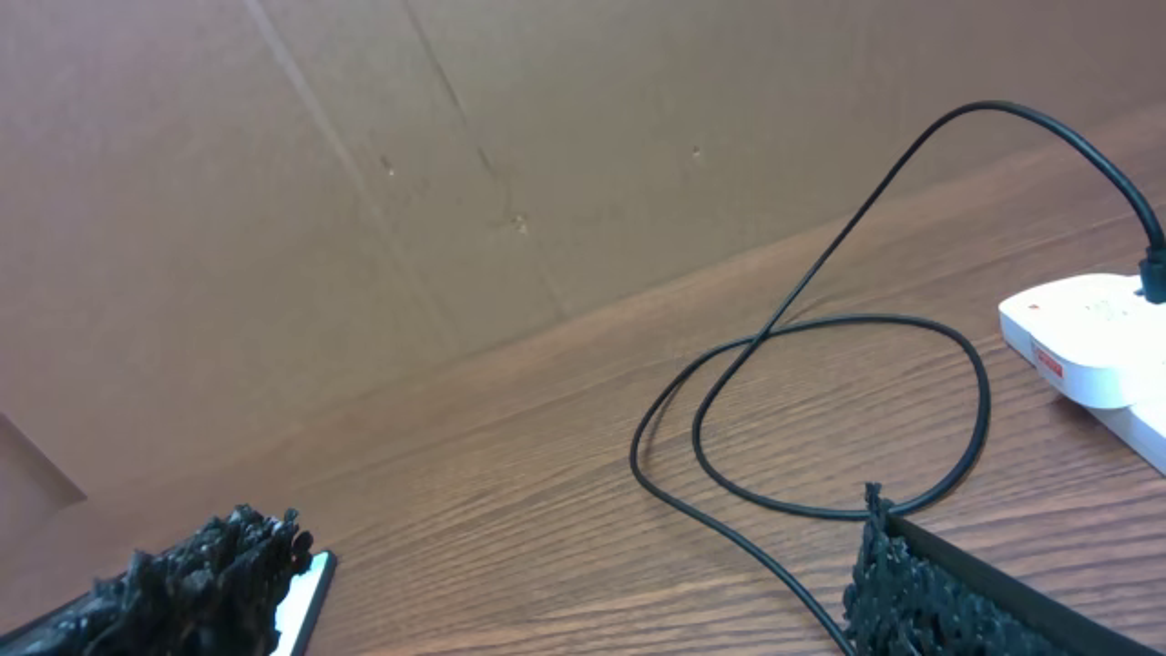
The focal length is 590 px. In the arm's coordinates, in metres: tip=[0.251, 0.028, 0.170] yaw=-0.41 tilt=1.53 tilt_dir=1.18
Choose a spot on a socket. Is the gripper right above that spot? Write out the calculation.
Socket: pixel (1094, 347)
Spot straight below the gripper: below the image
Error right in the image ≈ 0.177 m
Error up in the image ≈ 0.151 m
Image right, in the arm's axes = (cos(yaw), sin(yaw)) = (cos(-0.41), sin(-0.41)) = (0.917, -0.399)
Image up, in the arm's axes = (-sin(yaw), cos(yaw)) = (0.399, 0.917)
Move = error right × image right + error up × image up = 0.177 × (0.917, -0.399) + 0.151 × (0.399, 0.917) = (0.223, 0.068) m
Target = tip + move = (0.251, 0.028) + (0.223, 0.068) = (0.474, 0.096) m
Distance to move = √(0.223² + 0.068²) = 0.233 m
Lined up (within 0.02 m)? 0.233 ≥ 0.02, so no
